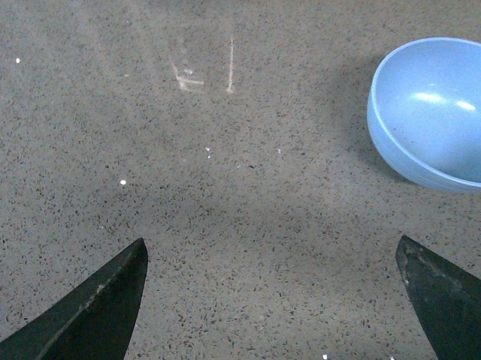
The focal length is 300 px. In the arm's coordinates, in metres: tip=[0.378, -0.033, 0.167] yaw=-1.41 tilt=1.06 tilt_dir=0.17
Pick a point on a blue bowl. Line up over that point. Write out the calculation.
Blue bowl: at (425, 95)
Where the gripper would land: (249, 308)
Gap right in the picture ≈ 0.161 m
Gap up in the picture ≈ 0.180 m
Picture right, in the arm's axes = (cos(yaw), sin(yaw)) = (cos(-1.41), sin(-1.41)) = (0.160, -0.987)
Picture up, in the arm's axes = (-sin(yaw), cos(yaw)) = (0.987, 0.160)
Move = gap right × picture right + gap up × picture up = 0.161 × (0.160, -0.987) + 0.180 × (0.987, 0.160) = (0.203, -0.130) m
Target = tip + move = (0.378, -0.033) + (0.203, -0.130) = (0.581, -0.163) m
Length of the move = √(0.203² + (-0.130)²) = 0.241 m
Already lined up (within 0.02 m)? 0.241 ≥ 0.02, so no
